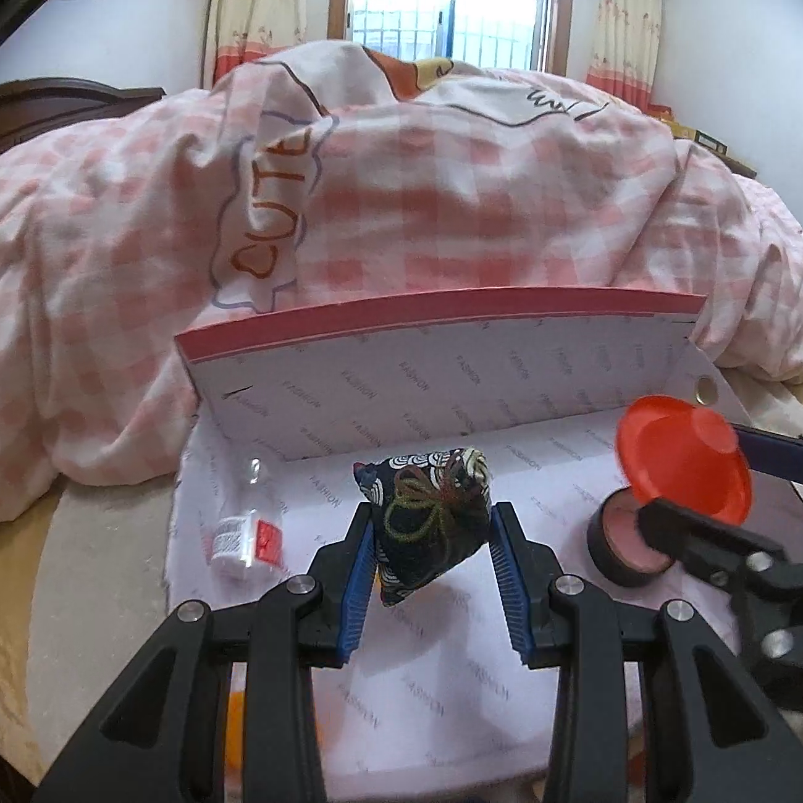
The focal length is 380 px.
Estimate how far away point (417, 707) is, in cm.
11.5
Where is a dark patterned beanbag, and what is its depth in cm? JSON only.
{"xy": [428, 519], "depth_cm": 10.0}
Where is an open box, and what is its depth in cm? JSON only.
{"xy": [444, 383], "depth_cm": 18.2}
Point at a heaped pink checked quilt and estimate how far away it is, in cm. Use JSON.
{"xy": [425, 204], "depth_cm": 16.0}
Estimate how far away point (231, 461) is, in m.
0.172
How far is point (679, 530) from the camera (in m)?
0.095
